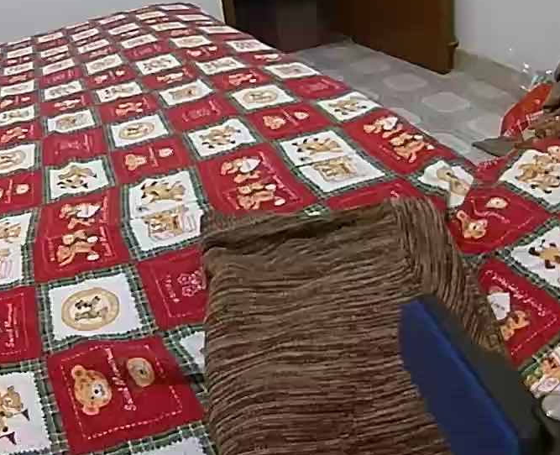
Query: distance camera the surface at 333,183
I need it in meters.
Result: 0.557 meters
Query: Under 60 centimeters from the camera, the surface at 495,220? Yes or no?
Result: Yes
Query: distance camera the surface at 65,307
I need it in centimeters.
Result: 41.2 centimeters
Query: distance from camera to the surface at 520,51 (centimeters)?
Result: 211.7 centimeters
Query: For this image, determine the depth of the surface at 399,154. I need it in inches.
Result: 23.3 inches
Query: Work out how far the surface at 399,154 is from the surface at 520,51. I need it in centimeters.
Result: 195.3 centimeters
